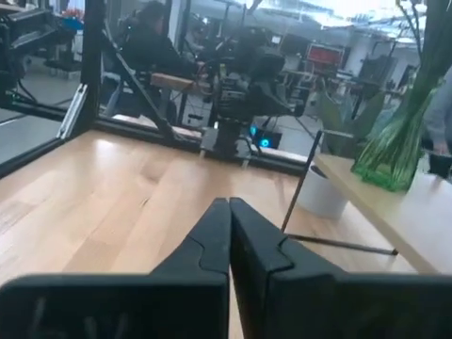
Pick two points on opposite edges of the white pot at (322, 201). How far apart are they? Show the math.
True size ≈ 8.6 cm
Edge pixels: (303, 184), (345, 205)
Apparent size = √((345 - 303)² + (205 - 184)²) = 47 px
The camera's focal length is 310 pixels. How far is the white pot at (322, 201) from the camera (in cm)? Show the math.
Depth = focal length × true size / apparent size = 310 × 8.6 / 47 = 56.7 cm
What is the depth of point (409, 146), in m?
0.341
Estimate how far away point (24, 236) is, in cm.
37.2
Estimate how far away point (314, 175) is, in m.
0.573
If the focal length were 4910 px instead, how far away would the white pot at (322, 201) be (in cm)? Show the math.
Depth = focal length × true size / apparent size = 4910 × 8.6 / 47 = 898.4 cm
